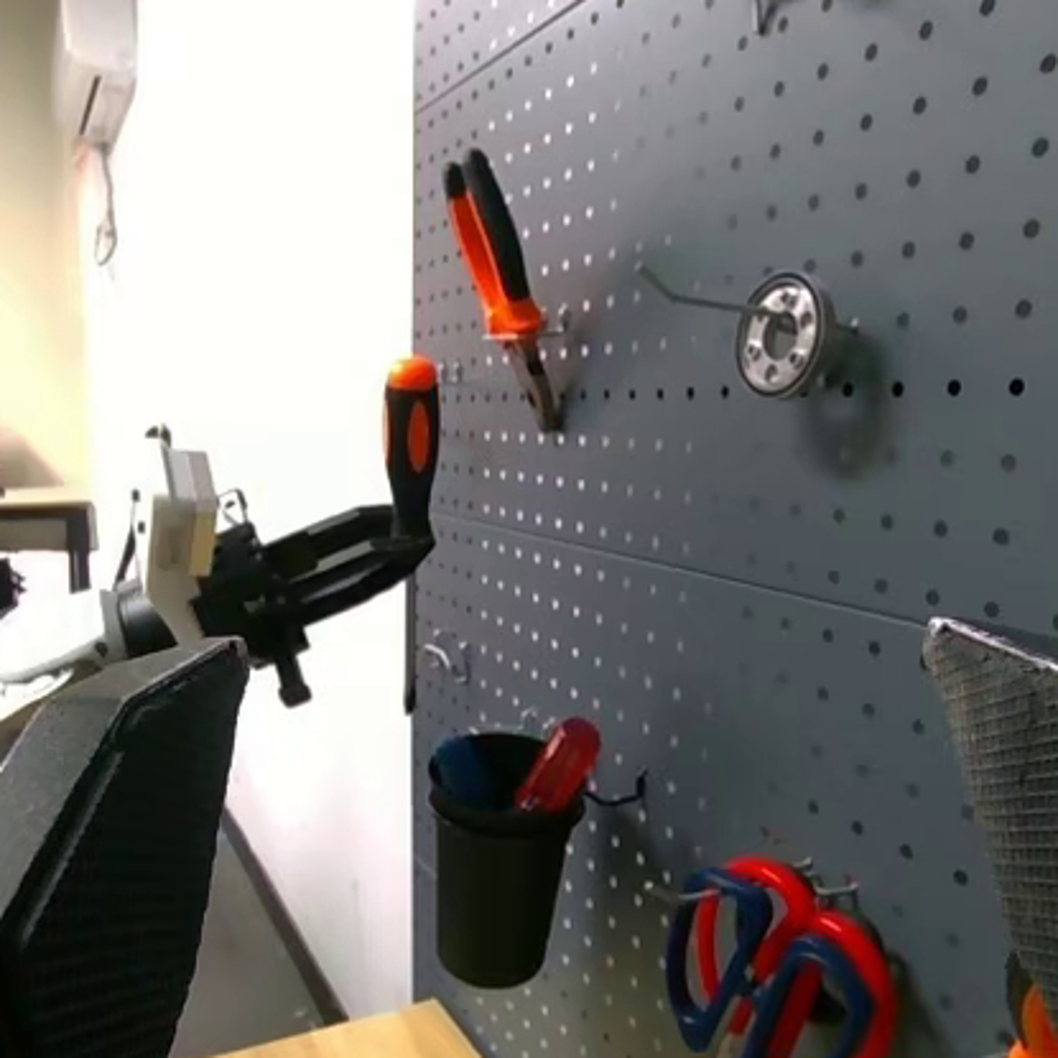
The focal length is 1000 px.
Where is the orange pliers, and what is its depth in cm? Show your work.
Pixel: (488, 233)
Edge pixels: (463, 164), (551, 430)
Size in pixels = √((551 - 463)² + (430 - 164)²) = 280 px
Physical size ≈ 15.5 cm
Distance = focal length · physical size / size in pixels = 1000 · 15.5 / 280 = 55.4 cm
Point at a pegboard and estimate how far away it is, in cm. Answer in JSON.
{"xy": [1054, 195], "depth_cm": 30.5}
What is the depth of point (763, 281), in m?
0.390
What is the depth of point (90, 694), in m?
0.082
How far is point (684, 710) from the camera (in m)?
0.497
